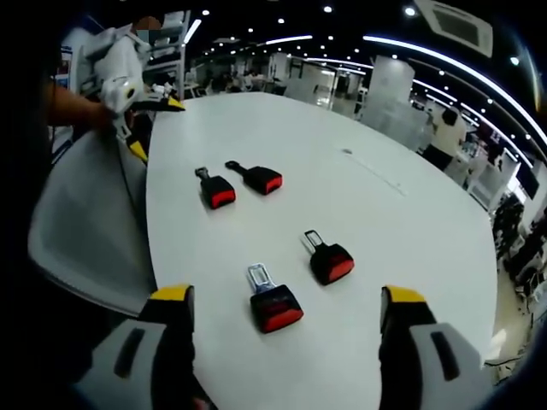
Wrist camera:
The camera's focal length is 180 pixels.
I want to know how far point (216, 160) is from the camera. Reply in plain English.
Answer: 439 mm.
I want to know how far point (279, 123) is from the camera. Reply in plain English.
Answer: 746 mm.
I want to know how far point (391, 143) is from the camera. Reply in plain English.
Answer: 815 mm.
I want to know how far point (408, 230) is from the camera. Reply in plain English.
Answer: 319 mm.
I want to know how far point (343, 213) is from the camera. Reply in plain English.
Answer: 333 mm.
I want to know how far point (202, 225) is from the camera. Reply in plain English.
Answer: 277 mm.
